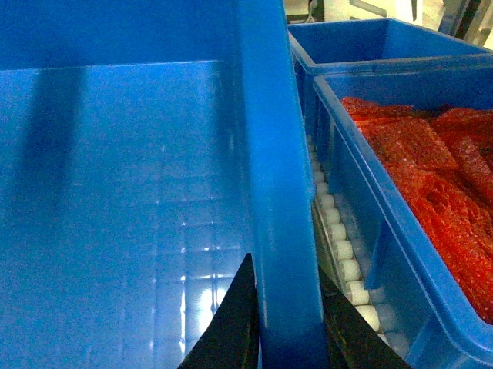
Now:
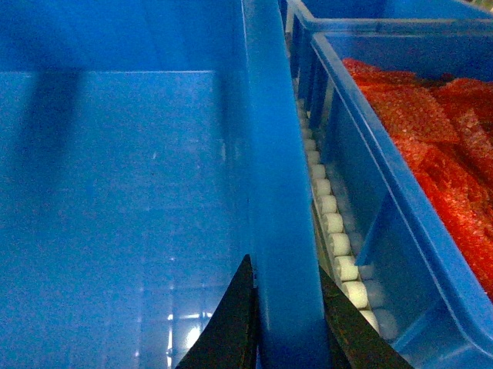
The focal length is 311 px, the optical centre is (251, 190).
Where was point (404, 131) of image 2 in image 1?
[404, 159]
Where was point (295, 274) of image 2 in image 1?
moved
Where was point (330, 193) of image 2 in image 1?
[340, 221]
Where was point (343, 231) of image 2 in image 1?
[353, 257]
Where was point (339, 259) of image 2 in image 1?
[350, 284]
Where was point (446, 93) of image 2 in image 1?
[443, 122]
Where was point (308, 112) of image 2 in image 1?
[315, 146]
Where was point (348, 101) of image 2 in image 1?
[346, 136]
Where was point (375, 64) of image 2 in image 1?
[374, 101]
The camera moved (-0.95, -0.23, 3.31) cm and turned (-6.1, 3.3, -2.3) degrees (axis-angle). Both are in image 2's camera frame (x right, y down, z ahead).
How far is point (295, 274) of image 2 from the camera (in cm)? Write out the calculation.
Same point in image 1: it moved, so can't triangulate
Estimated depth ~ 7.5 cm
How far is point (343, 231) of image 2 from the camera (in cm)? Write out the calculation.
Same point in image 1: (353, 257)
Lens distortion: small
With the camera's turn undone = (353, 257) rotated by (6.1, -3.3, 2.3) degrees = (330, 226)
Shift in x = 330 - 343 = -13 px
Pixels from centre = 330 - 251 = 79 px
Depth = (focal length * move right - pixels from centre * move ahead) / shift = (311 * (-0.95) - 79 * 3.31) / (-13) = (-295.45 - 261.49) / (-13) = -556.94 / (-13) = 42.8 cm
